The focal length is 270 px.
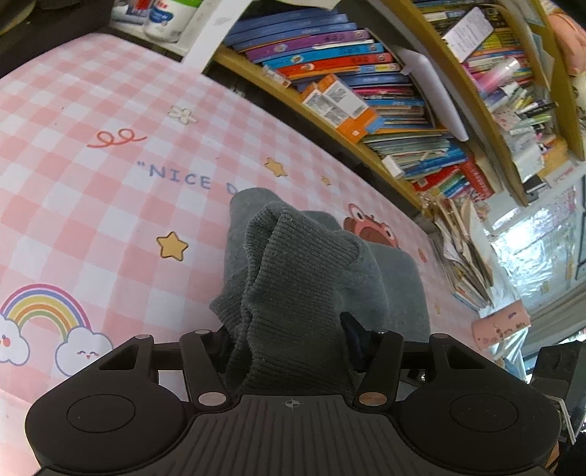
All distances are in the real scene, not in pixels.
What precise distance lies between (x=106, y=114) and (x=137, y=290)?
0.642 ft

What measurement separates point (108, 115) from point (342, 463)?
320 millimetres

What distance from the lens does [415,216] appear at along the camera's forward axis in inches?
27.35

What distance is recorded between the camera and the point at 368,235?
431 millimetres

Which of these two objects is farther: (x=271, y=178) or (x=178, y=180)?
(x=271, y=178)

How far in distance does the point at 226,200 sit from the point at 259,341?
18.3cm

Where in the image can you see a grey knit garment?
[395,289]

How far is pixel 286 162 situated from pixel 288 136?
89 mm

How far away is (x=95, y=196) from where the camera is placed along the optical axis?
16.7 cm

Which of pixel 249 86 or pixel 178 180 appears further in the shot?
pixel 249 86

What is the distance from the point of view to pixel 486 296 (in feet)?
2.11

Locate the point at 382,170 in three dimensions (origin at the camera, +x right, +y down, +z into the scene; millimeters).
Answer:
(198, -187, 573)

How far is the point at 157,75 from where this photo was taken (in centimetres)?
29.3

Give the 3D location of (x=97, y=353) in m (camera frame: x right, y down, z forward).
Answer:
(-0.116, 0.059, 0.123)

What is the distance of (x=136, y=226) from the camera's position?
0.18 m

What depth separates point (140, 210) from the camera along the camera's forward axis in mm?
191

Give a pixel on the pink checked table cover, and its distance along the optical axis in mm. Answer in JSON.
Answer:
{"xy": [110, 205], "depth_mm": 174}

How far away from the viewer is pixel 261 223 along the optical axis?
0.424 feet

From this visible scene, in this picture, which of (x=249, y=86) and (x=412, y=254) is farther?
(x=412, y=254)
